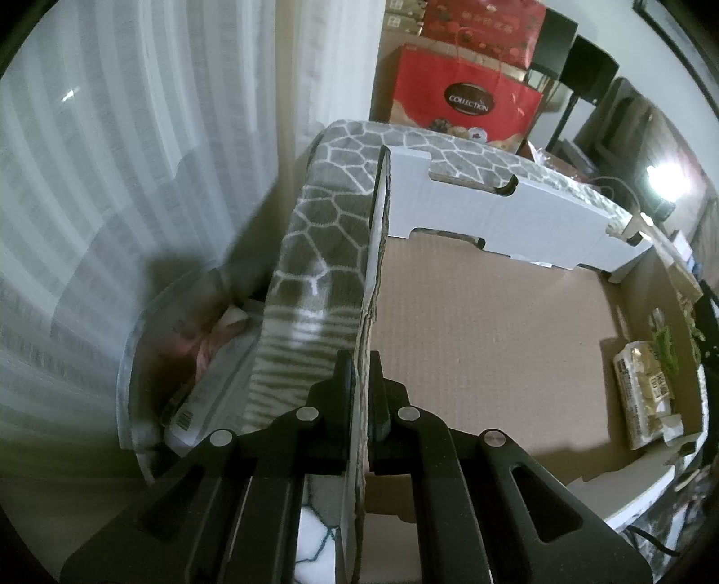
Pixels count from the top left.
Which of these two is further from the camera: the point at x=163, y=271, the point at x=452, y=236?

Of the point at x=163, y=271 and the point at x=452, y=236, the one sitting further away is the point at x=163, y=271.

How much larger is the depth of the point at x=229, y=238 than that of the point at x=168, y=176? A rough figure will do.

The extra depth of the point at x=229, y=238 over the point at x=168, y=176 is 16 cm.

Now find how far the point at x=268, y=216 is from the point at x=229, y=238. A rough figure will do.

Going straight from the point at x=229, y=238 to the point at x=268, y=216 covers 7 cm.

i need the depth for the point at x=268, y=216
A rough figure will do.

Relative to the camera, the point at x=268, y=216 sits at a depth of 39 cm.

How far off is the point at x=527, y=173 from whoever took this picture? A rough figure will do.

The camera sees the point at x=527, y=173 at a depth of 25 cm.

